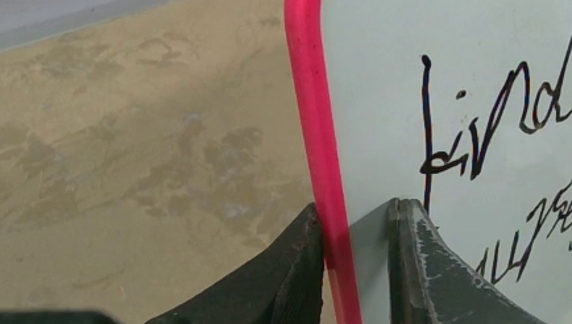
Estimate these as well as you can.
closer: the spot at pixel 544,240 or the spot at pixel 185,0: The spot at pixel 544,240.
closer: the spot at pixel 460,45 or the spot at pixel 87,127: The spot at pixel 460,45.
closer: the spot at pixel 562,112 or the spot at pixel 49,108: The spot at pixel 562,112.
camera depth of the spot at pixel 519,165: 17.2 centimetres.
